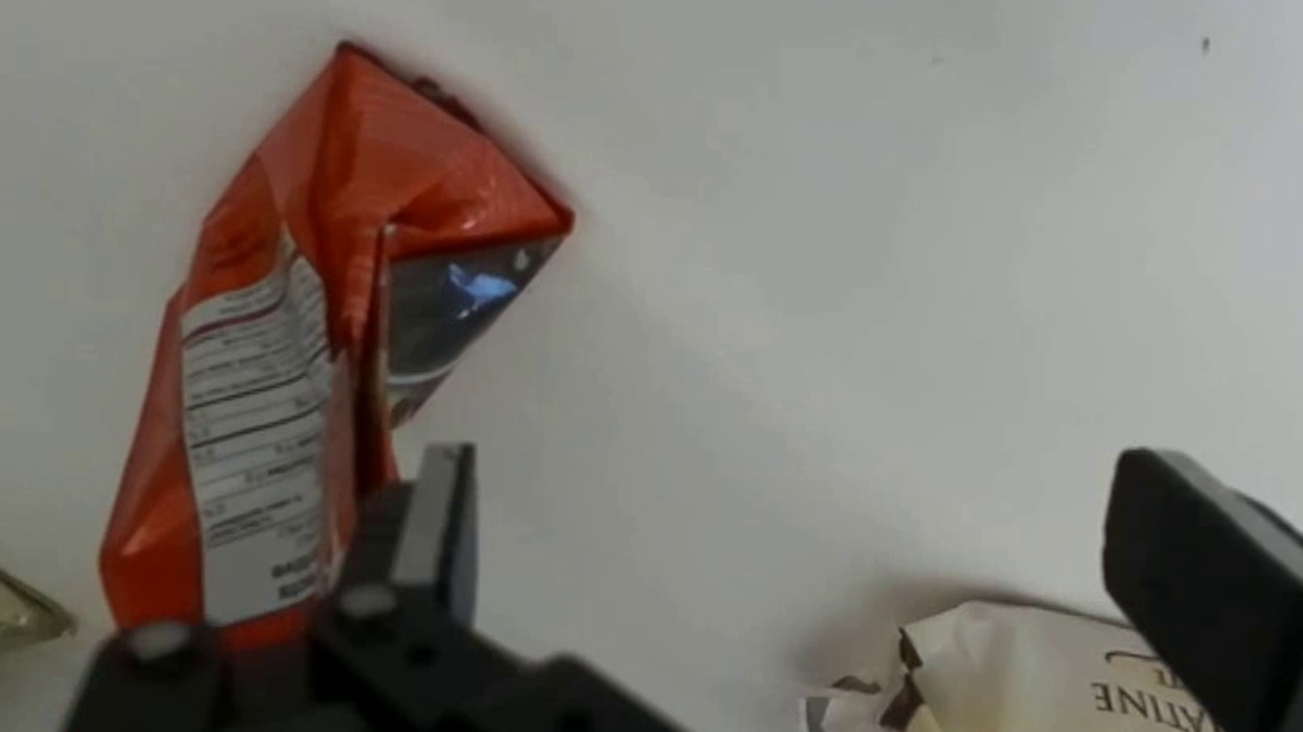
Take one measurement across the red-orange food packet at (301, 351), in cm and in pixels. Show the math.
Real size ≈ 13.0 cm
Edges: (119, 624), (462, 112)
Apparent size = √((462 − 119)² + (624 − 112)²) = 616 px
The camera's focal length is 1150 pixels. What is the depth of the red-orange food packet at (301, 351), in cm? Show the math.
Distance from the camera = focal length × real size ÷ apparent size = 1150 × 13.0 ÷ 616 = 24.3 cm
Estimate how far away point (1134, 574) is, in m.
0.155
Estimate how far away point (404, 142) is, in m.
0.237
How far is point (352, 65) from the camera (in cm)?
24.8
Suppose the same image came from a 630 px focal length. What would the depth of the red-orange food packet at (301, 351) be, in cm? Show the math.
Distance from the camera = focal length × real size ÷ apparent size = 630 × 13.0 ÷ 616 = 13.3 cm
